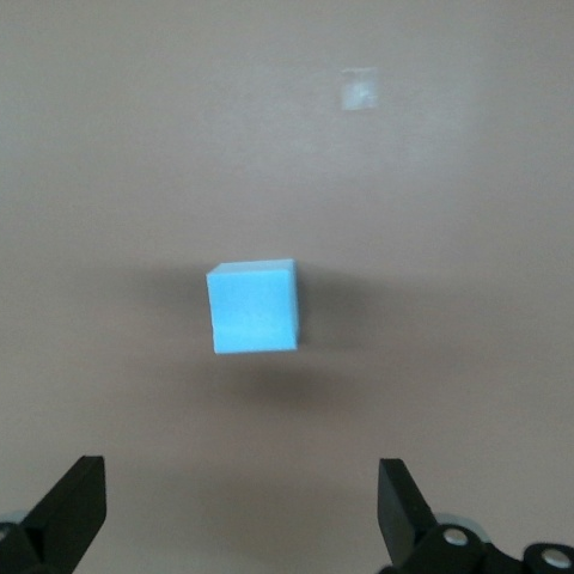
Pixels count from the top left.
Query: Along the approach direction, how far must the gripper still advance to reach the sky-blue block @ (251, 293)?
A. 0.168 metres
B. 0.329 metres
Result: A
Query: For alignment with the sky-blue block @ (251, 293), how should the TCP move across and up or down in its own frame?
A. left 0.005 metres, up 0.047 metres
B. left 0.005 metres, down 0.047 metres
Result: A
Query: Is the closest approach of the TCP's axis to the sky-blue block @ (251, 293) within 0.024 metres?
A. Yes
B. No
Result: B
